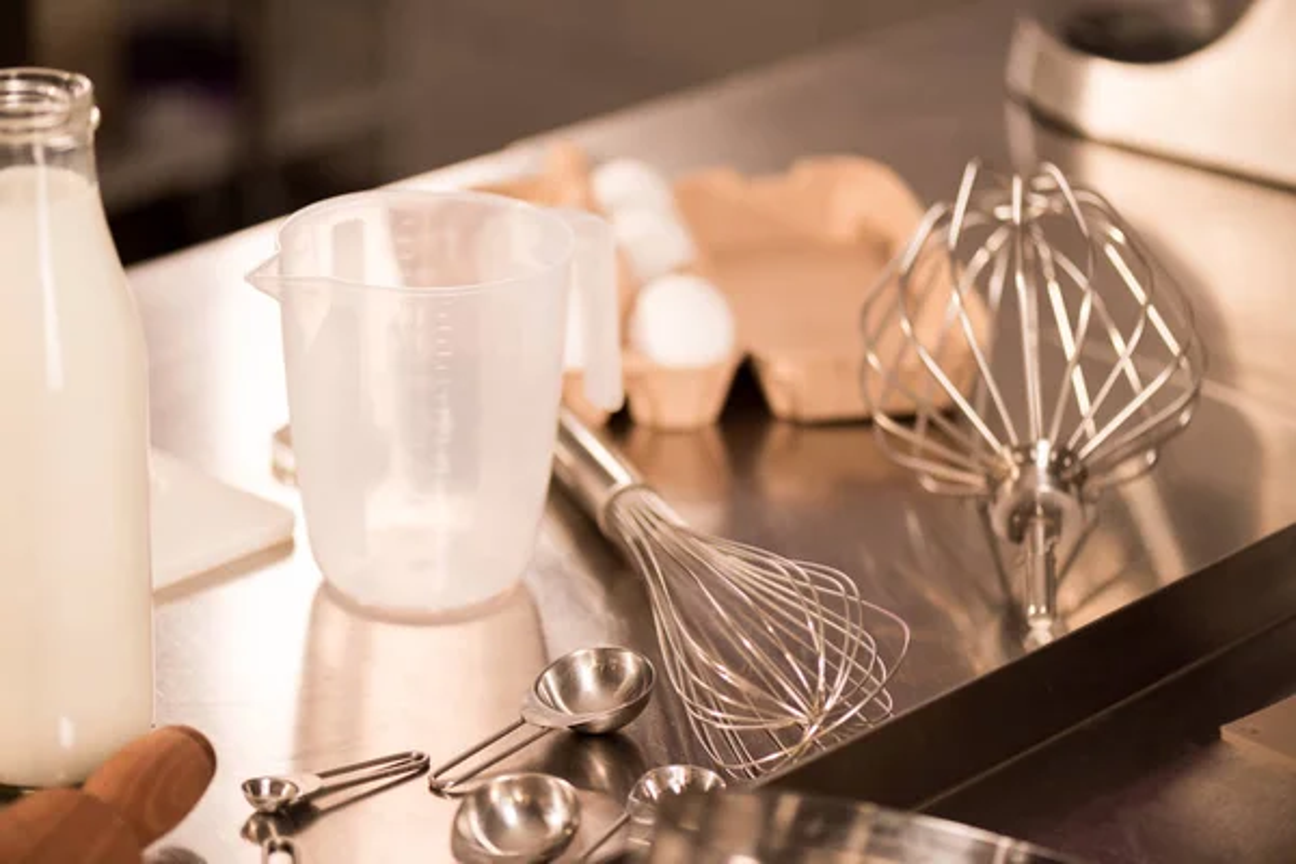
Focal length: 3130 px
[request] How far back from the lens is the plastic measuring jug (centimeters)?
[reply] 110.0 cm.
[request] Which one is more distant from the lens: the metal measuring spoon at (x=569, y=705) or the white egg at (x=683, y=322)?
[reply] The white egg.
[request] Does the measuring cup handle at (x=597, y=305) fall at a range of less than 54 cm from the camera? Reply YES or NO.
[reply] NO.
[request] farther from camera: pixel (x=357, y=621) or pixel (x=942, y=104)?
[reply] Pixel (x=942, y=104).
[request] How far is pixel (x=726, y=443) from where the picture was taken (centimeters)?
[reply] 128.0 cm.
